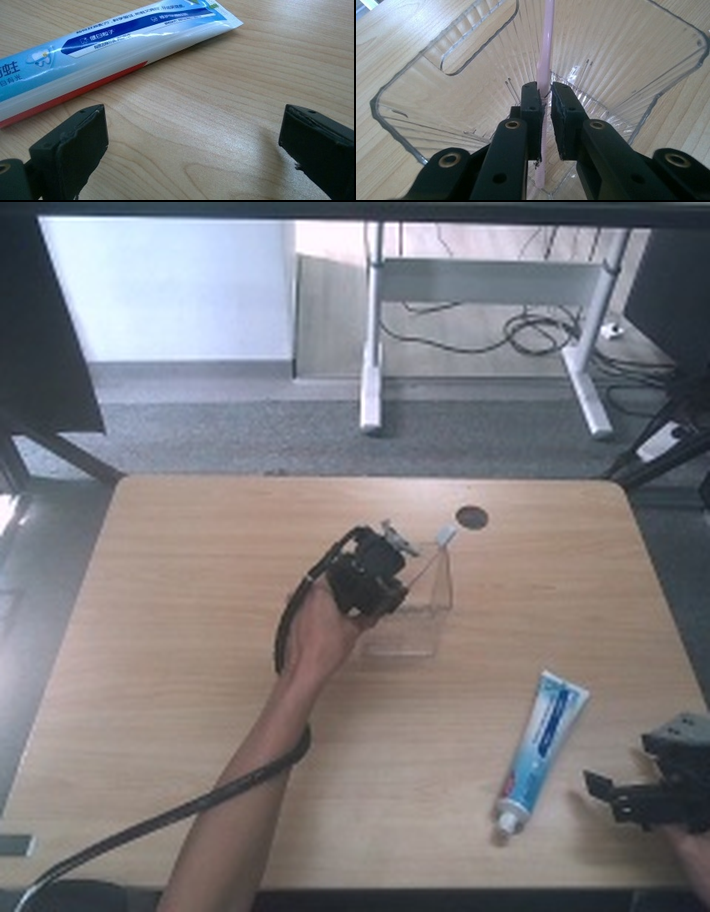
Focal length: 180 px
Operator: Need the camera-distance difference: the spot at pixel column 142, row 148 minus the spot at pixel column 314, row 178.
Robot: about 4.2 cm
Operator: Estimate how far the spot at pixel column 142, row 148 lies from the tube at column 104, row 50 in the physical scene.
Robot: about 6.5 cm
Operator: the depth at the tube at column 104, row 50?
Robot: about 11.3 cm
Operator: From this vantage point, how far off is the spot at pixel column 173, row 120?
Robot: about 11.7 cm
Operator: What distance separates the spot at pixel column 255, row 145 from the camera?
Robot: about 10.5 cm
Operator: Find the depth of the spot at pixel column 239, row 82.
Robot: about 12.5 cm
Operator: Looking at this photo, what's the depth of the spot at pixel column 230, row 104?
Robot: about 11.8 cm
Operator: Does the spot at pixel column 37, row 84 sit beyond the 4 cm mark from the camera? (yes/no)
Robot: yes
